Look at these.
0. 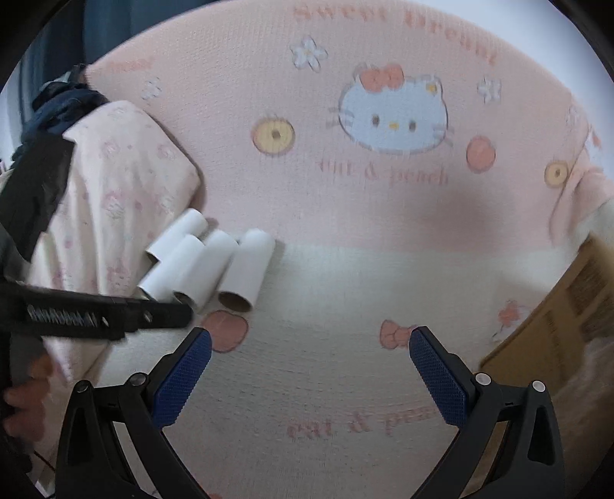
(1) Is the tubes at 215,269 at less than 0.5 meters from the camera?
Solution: Yes.
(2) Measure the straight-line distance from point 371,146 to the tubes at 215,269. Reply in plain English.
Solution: Straight-line distance, point 371,146 to the tubes at 215,269: 0.293 meters.
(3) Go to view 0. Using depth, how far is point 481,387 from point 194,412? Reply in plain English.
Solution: A string stretched from point 481,387 to point 194,412 would measure 0.234 meters.
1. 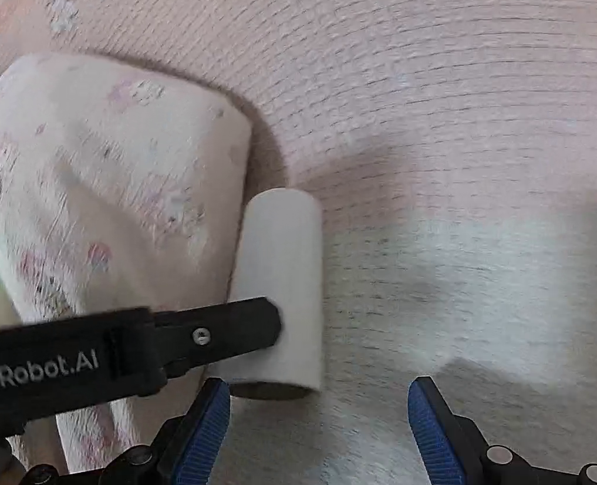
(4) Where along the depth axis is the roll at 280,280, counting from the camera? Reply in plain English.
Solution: The camera's distance to the roll at 280,280 comes out to 0.151 meters.
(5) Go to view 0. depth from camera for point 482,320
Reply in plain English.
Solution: Point 482,320 has a depth from the camera of 0.221 meters.
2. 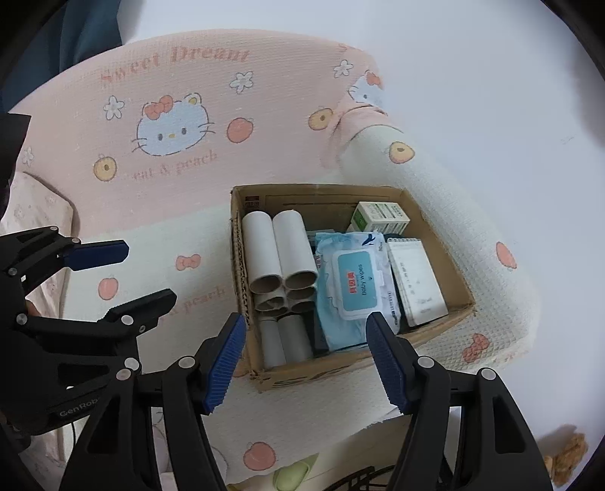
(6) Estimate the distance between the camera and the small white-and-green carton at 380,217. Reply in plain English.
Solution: In this image, the depth of the small white-and-green carton at 380,217 is roughly 0.377 meters.
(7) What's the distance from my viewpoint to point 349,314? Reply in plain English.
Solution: Relative to the camera, point 349,314 sits at a depth of 0.311 meters.
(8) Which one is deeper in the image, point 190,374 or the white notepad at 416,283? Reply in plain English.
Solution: Ranking the white notepad at 416,283 and point 190,374 by depth, the farther comes out as the white notepad at 416,283.
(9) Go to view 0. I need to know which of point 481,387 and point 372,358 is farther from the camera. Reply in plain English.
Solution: Of point 481,387 and point 372,358, the one sitting further away is point 372,358.
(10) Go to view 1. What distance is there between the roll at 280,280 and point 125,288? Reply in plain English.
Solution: The actual distance between the roll at 280,280 and point 125,288 is close to 0.071 meters.
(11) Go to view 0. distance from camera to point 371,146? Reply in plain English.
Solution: Seen from the camera, point 371,146 lies at a depth of 0.331 meters.
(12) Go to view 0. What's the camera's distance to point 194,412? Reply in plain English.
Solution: From where the picture was taken, point 194,412 is about 0.175 meters away.
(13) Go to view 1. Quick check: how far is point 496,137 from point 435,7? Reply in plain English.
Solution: The segment joining point 496,137 and point 435,7 has a length of 0.069 meters.
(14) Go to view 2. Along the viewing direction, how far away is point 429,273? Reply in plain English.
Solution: The camera sees point 429,273 at a depth of 0.347 meters.
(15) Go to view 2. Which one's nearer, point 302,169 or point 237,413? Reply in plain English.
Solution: In the depth comparison of point 302,169 and point 237,413, the closer one is point 237,413.
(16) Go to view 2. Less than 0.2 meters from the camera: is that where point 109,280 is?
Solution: No.
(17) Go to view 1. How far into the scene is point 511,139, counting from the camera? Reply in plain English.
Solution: From the lens, point 511,139 is about 0.140 meters away.
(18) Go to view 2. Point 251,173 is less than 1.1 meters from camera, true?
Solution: Yes.
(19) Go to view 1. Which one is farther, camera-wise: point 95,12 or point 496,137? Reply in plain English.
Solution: Seen from the camera, of point 95,12 and point 496,137 the further one is point 95,12.
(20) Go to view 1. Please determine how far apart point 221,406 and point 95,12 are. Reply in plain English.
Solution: The distance separating point 221,406 and point 95,12 is roughly 0.268 meters.
